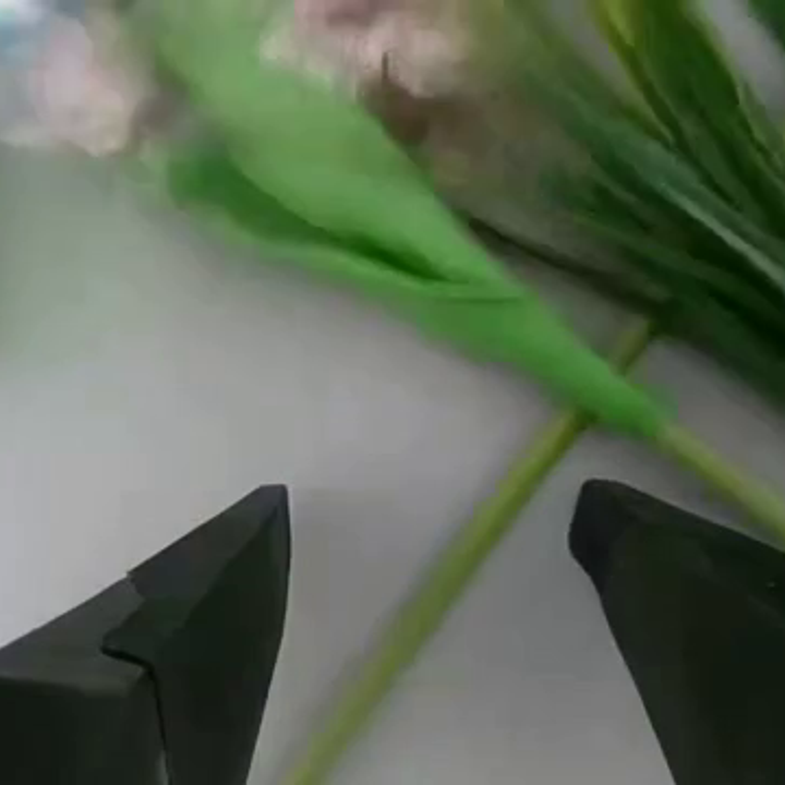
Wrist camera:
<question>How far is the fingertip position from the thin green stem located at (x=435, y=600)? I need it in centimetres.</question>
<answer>approx. 1.2 cm</answer>
